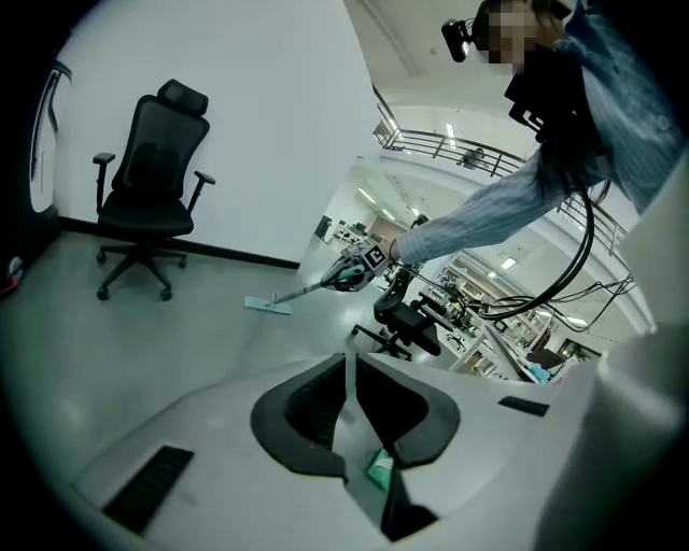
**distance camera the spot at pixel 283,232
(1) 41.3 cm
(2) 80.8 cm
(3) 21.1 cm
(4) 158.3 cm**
4

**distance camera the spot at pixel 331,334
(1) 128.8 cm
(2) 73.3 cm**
1

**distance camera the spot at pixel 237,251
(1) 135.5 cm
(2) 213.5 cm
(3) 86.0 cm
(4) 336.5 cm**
1

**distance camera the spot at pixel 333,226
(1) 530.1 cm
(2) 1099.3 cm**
1

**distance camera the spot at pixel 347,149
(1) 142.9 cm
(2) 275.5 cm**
1

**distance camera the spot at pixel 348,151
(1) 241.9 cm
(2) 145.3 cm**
2

